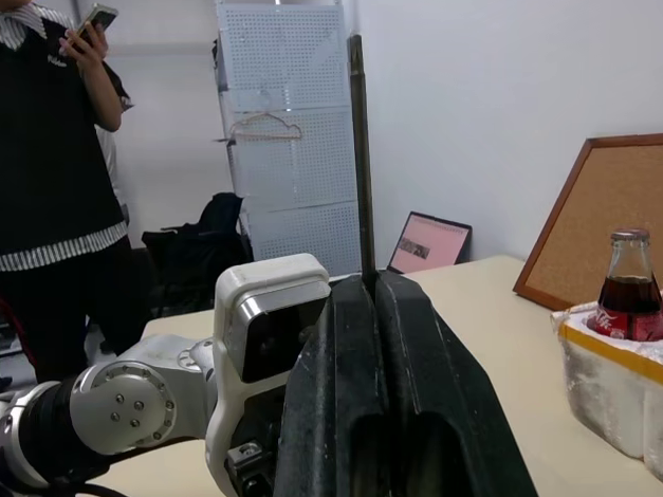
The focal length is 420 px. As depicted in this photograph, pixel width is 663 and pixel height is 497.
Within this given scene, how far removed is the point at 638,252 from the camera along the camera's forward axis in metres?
0.33

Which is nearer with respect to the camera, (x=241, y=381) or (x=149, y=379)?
(x=241, y=381)

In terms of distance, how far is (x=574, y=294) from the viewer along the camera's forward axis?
58.6cm

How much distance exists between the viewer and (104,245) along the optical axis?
1.05 meters

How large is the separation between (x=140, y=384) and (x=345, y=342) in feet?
0.63

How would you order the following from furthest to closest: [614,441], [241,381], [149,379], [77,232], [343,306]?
[77,232] → [614,441] → [149,379] → [241,381] → [343,306]

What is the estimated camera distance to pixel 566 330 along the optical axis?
377 millimetres

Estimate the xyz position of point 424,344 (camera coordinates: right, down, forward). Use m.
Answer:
(0.015, 0.016, 0.068)

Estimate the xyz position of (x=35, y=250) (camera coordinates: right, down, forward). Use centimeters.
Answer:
(-68.9, 0.4, 95.4)

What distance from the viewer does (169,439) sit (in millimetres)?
232

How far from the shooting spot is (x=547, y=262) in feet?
2.14

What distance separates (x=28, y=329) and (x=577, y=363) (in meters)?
1.18

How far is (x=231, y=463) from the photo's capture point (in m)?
0.17

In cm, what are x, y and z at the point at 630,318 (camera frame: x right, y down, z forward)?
(24.8, 5.8, 34.4)

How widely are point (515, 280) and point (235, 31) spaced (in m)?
1.20

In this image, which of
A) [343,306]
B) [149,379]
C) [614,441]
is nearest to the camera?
[343,306]

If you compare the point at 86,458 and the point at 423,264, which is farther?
the point at 423,264

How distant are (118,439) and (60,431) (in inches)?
1.28

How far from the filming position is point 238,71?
1410 mm

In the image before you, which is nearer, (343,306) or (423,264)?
(343,306)

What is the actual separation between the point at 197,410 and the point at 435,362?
199 millimetres

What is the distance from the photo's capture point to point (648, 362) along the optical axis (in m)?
0.30
